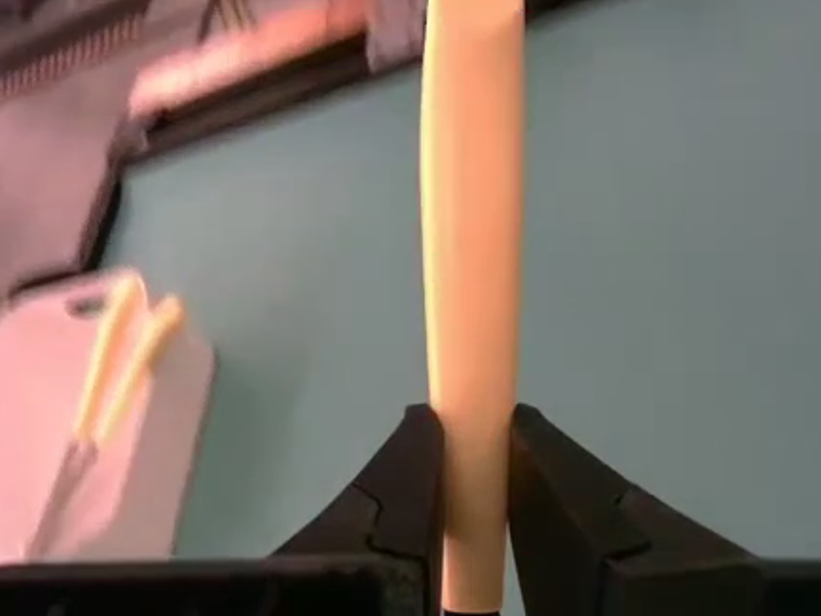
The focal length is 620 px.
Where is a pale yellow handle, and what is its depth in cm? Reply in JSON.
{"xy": [476, 16], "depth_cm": 8.9}
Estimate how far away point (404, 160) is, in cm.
46.8
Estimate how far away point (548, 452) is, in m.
0.085
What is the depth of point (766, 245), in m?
0.325
